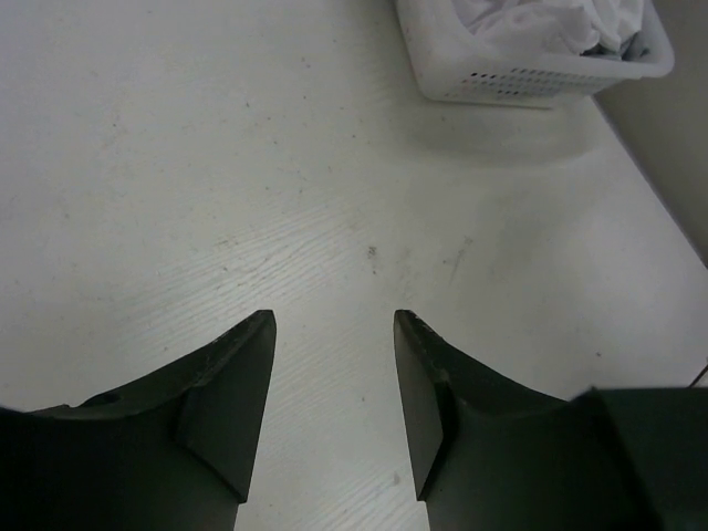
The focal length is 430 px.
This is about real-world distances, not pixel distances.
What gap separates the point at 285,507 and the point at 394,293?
0.172m

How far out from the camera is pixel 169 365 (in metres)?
0.095

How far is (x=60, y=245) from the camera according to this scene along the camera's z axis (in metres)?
0.278

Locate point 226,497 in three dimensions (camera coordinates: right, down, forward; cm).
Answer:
(-2.6, 4.9, 9.2)

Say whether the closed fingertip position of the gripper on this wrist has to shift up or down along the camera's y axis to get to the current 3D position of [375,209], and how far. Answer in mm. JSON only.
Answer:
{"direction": "up", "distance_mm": 70}

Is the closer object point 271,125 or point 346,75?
point 271,125

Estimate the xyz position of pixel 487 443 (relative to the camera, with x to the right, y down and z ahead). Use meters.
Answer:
(0.017, 0.020, 0.050)

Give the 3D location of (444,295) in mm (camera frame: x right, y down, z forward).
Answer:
(84, 21, 367)

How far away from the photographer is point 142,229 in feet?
0.979

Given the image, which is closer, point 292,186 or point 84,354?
point 84,354

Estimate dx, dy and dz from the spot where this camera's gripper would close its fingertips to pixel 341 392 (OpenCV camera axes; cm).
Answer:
(0.1, 7.1, 16.3)

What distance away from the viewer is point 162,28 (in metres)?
0.351

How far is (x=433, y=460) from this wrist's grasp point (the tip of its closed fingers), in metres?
0.074

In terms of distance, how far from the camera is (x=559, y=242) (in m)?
0.432

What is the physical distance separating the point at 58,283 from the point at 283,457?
0.183m

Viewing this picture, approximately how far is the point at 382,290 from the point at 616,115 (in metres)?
0.417

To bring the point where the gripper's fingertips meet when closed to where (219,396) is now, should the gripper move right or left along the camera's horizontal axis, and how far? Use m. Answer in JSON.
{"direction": "left", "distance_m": 0.021}

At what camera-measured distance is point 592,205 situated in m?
0.466

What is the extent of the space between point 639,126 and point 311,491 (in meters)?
0.558

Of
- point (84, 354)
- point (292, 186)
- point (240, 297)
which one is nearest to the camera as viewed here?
point (84, 354)

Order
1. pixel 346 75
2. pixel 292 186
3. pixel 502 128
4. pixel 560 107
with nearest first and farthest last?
pixel 292 186 < pixel 346 75 < pixel 502 128 < pixel 560 107

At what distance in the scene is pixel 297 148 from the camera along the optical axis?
360 mm

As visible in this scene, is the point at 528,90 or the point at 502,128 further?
the point at 502,128

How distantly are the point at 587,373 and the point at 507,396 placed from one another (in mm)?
385

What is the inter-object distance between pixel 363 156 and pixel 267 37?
13.9 cm

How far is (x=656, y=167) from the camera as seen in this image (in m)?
0.527

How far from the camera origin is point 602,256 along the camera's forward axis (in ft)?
1.470
